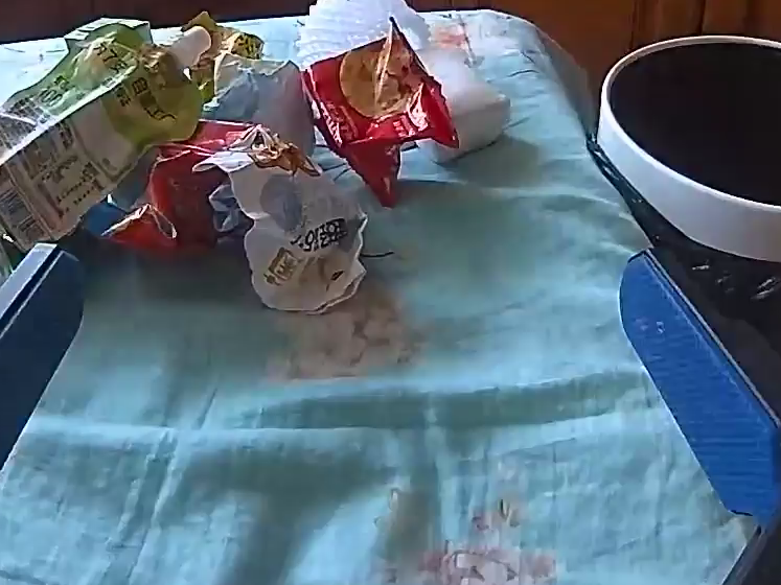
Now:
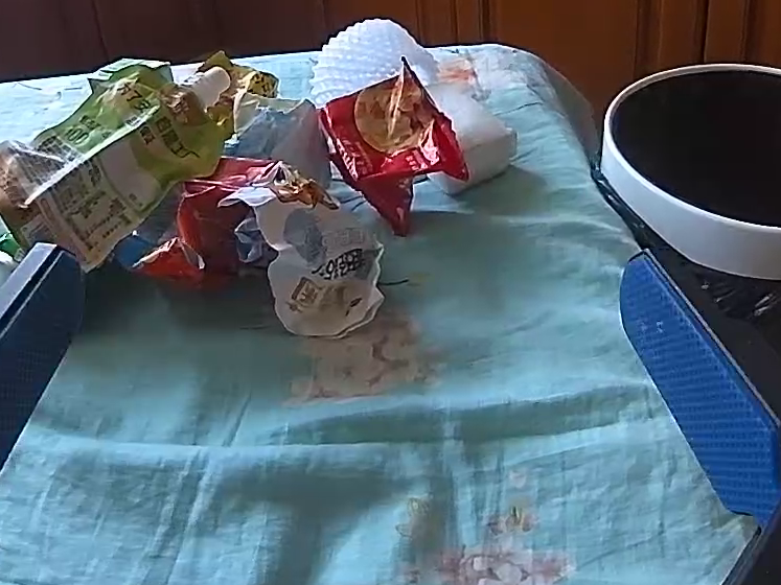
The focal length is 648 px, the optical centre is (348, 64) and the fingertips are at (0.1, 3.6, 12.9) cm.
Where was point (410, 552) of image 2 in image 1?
[389, 547]
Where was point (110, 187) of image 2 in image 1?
[83, 151]
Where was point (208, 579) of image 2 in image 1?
[175, 571]
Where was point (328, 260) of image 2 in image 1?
[308, 230]
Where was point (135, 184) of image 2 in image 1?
[109, 148]
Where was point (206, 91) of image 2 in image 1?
[185, 51]
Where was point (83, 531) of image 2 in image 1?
[45, 516]
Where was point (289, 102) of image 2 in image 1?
[272, 64]
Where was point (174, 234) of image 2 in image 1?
[146, 201]
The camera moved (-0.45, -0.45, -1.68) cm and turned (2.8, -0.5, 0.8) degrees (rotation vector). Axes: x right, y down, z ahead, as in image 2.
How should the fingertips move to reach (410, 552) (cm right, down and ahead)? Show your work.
In image 1: (389, 547)
Lens distortion: too large to triangulate
Depth: about 16.5 cm
Right of the camera: about 2.0 cm
Down from the camera: about 15.8 cm
From the fingertips = (right, down, depth) - fingertips = (2.0, 15.8, 16.5) - (0.1, 3.6, 12.9) = (1.9, 12.2, 3.6) cm
Between the fingers? no
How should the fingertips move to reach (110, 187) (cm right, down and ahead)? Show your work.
In image 1: (83, 151)
Lens distortion: too large to triangulate
Depth: about 30.8 cm
Right of the camera: about -12.1 cm
Down from the camera: about 6.2 cm
From the fingertips = (right, down, depth) - fingertips = (-12.1, 6.2, 30.8) - (0.1, 3.6, 12.9) = (-12.2, 2.6, 17.9) cm
Between the fingers? no
